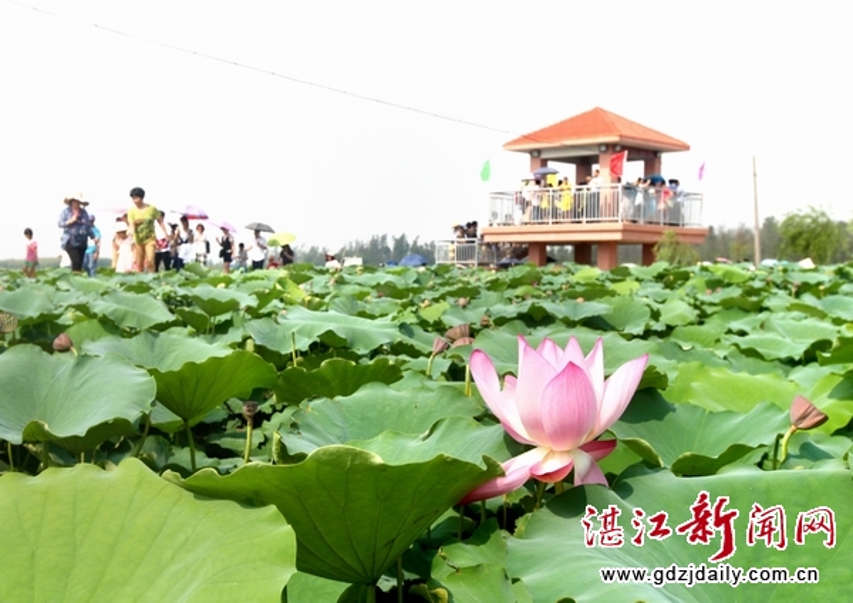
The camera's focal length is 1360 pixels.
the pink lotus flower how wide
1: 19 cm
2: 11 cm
1
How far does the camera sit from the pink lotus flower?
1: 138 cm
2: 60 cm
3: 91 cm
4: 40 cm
1
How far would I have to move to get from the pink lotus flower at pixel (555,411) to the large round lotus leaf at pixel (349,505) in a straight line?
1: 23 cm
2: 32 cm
1
